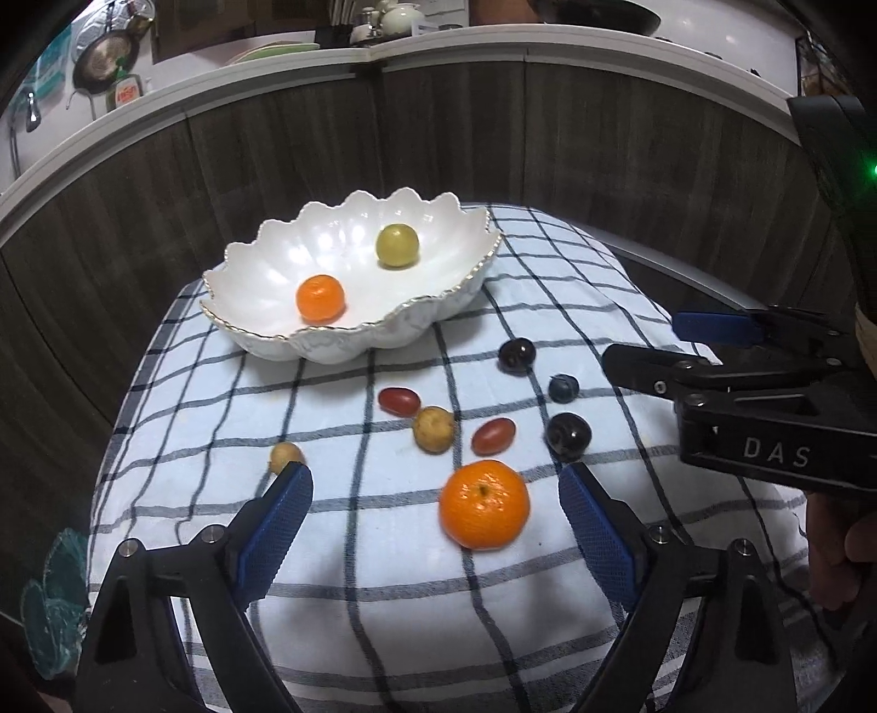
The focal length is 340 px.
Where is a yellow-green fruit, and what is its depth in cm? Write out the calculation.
Pixel: (397, 246)
Edges: (376, 245), (419, 245)
Span in the image = 419 - 376 = 43 px
True span ≈ 4.5 cm
Distance = focal length * true span / span in the image = 340 * 4.5 / 43 = 35.6 cm
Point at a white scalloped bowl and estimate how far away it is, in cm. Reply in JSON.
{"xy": [315, 243], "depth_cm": 36.9}
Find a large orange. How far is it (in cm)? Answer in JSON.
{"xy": [485, 498], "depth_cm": 14.4}
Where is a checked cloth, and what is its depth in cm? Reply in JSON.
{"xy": [376, 615], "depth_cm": 13.4}
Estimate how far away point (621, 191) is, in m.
0.451
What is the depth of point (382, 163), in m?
0.715
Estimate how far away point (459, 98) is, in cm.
49.5
